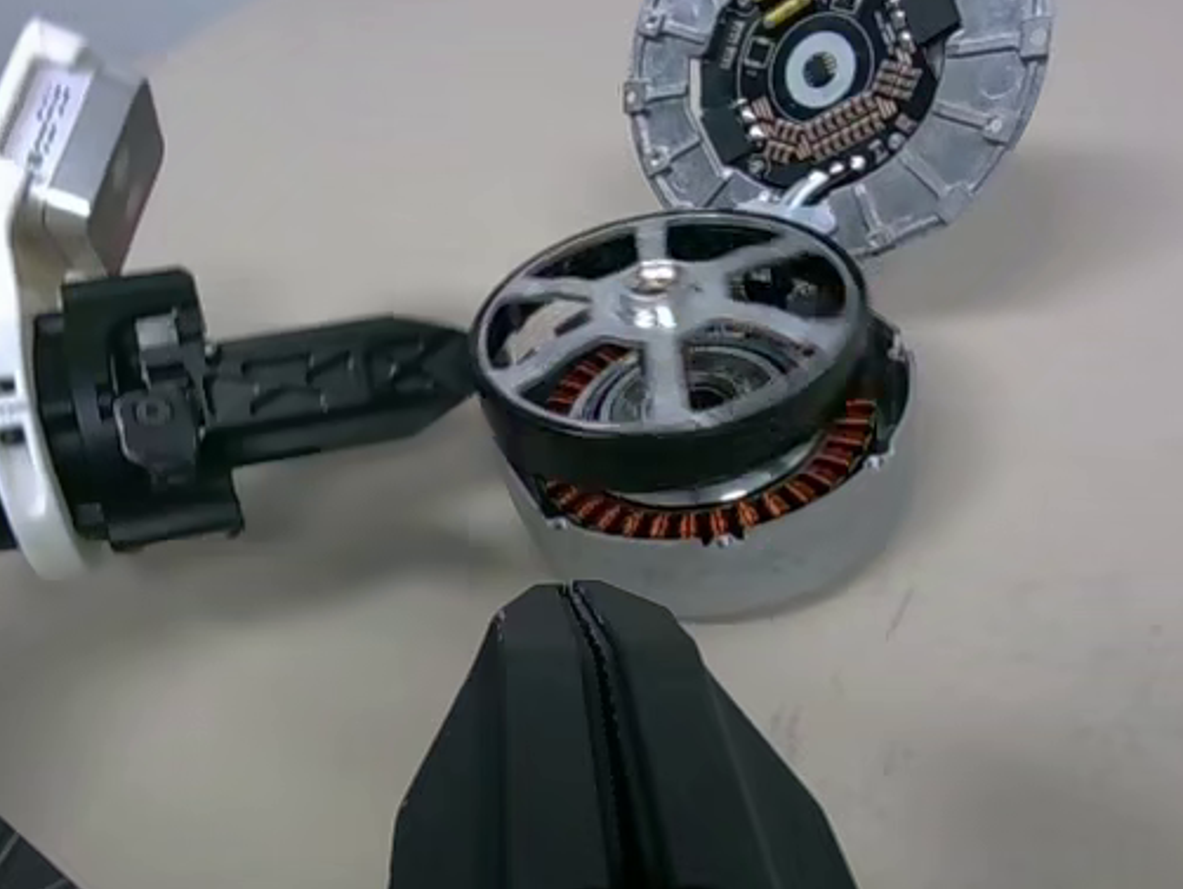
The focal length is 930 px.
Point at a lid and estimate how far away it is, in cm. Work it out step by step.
Location: (842, 88)
Opposite edges: (625, 100), (1035, 100)
Apparent span = 1035 - 625 = 410 px
Actual span ~ 9.1 cm
Distance from the camera = focal length * actual span / apparent span = 930 * 9.1 / 410 = 20.6 cm
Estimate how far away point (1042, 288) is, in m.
0.231
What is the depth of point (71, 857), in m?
0.212
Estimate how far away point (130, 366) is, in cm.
19.4
